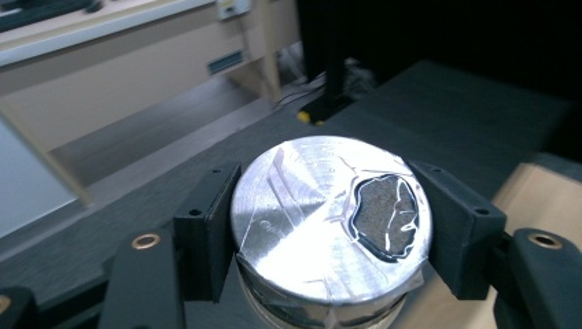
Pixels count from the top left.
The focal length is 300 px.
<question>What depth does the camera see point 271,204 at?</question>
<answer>84 mm</answer>
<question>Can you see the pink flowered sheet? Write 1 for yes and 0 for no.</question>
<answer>0</answer>
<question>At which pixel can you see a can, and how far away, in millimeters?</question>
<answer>331,217, 81 mm</answer>
